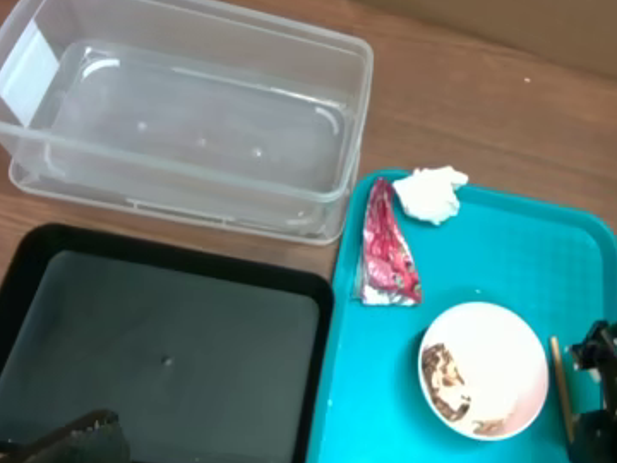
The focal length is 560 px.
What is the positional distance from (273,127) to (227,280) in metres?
0.18

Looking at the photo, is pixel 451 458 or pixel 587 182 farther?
pixel 587 182

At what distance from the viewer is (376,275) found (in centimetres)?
52.6

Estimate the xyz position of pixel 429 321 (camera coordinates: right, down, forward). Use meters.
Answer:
(0.119, 0.088, 0.535)

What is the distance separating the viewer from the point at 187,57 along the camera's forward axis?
0.63 metres

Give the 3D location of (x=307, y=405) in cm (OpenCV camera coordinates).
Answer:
(0.1, 15.3, 49.2)

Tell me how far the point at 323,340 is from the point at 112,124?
12.27 inches

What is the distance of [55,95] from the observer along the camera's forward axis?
603 mm

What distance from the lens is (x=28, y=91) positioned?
0.56 m

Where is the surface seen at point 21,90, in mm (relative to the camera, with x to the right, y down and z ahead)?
(-255, -127, 549)

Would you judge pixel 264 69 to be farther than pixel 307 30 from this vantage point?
Yes

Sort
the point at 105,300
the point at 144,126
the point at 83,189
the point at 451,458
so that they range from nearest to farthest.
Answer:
the point at 451,458 → the point at 105,300 → the point at 83,189 → the point at 144,126

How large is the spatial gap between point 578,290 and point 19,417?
0.53 meters

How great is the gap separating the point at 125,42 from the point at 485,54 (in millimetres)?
422

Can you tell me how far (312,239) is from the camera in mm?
562

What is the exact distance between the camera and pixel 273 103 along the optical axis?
0.63 meters

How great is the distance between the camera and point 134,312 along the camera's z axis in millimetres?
525

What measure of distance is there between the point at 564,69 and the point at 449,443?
0.50 meters

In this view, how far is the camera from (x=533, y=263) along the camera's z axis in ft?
1.86

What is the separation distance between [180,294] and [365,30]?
0.39 m

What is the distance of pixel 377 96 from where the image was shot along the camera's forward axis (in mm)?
650

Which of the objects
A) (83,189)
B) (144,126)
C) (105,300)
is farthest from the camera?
(144,126)

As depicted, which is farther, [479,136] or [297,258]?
[479,136]
